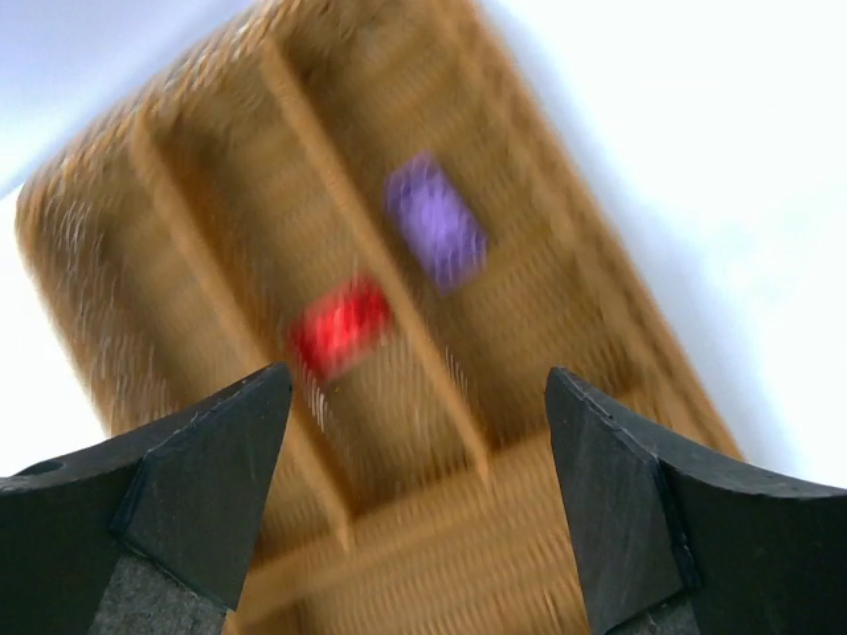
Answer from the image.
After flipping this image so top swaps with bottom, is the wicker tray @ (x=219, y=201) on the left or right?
left

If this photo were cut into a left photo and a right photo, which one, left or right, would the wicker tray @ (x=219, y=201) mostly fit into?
left

